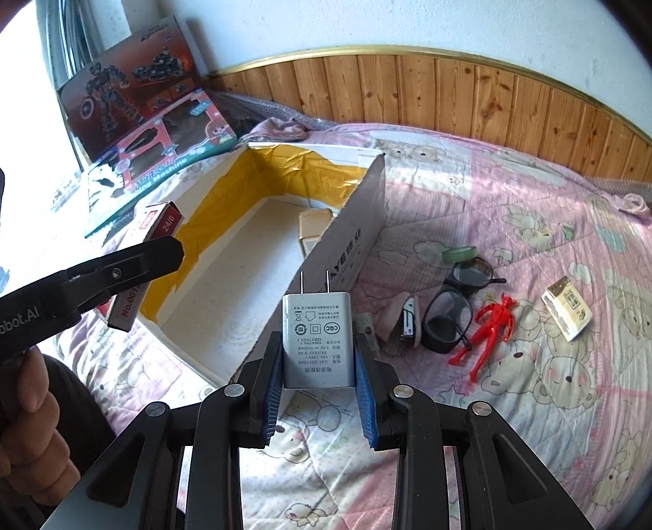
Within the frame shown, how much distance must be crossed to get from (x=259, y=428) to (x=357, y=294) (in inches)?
10.25

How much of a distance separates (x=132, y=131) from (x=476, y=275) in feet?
3.073

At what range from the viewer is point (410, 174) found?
471 mm

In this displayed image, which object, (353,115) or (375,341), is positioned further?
(353,115)

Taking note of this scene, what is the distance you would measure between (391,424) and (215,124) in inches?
28.72

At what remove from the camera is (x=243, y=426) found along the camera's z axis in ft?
0.212

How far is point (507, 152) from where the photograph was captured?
1.560ft

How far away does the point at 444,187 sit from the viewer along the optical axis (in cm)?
43.5

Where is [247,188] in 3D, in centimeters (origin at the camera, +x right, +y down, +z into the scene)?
(-13.0, -12.8, 41.9)

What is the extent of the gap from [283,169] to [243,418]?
0.386 m

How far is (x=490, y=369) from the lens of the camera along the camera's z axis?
0.750ft

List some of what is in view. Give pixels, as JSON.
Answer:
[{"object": "pink quilt", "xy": [534, 417]}]

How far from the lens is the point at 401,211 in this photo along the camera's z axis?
15.98 inches

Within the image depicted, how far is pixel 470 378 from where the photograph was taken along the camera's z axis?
22.6cm

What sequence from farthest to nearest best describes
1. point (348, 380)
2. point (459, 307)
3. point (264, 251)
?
point (264, 251) > point (459, 307) > point (348, 380)

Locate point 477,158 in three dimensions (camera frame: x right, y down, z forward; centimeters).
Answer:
(34.3, -24.1, 49.3)

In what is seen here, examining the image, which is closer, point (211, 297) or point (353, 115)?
point (211, 297)

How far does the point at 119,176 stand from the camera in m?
0.540
